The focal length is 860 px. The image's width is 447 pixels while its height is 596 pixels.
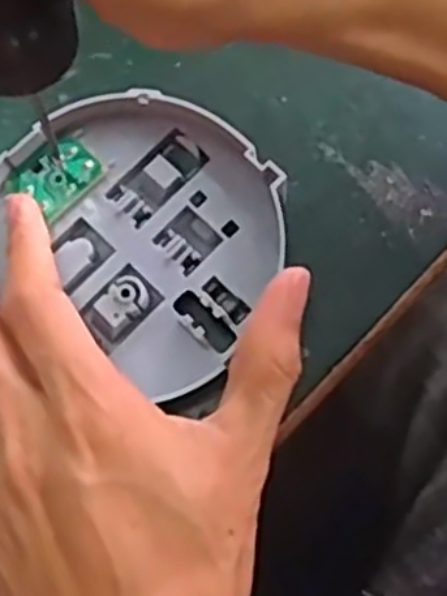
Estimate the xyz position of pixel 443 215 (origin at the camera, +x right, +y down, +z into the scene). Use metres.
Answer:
(0.081, -0.030, 0.310)

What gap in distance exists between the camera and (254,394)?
267mm

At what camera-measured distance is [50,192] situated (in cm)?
30.0

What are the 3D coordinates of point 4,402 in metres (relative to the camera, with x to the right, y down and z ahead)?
(-0.064, 0.030, 0.259)

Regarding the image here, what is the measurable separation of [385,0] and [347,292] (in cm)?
12.9

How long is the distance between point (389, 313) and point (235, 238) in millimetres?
61

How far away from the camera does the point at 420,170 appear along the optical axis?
1.026 ft

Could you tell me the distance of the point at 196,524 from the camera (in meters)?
0.252

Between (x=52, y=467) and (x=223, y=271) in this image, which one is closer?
(x=52, y=467)

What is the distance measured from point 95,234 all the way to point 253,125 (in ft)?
0.236

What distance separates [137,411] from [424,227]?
0.411 feet

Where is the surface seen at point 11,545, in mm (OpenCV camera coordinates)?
(-60, 70, 257)

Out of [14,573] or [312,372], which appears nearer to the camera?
[14,573]

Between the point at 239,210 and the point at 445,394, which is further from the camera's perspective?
the point at 445,394

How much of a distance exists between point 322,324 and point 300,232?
3.4 cm

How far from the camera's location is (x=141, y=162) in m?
0.302

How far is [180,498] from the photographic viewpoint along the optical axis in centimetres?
25.0

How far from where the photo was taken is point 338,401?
563mm

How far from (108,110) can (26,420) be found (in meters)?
0.115

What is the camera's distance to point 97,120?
0.305 meters

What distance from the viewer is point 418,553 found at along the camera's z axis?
0.485 m

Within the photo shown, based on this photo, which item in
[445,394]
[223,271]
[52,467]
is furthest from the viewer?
[445,394]

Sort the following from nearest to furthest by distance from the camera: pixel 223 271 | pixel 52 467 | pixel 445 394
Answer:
pixel 52 467 < pixel 223 271 < pixel 445 394
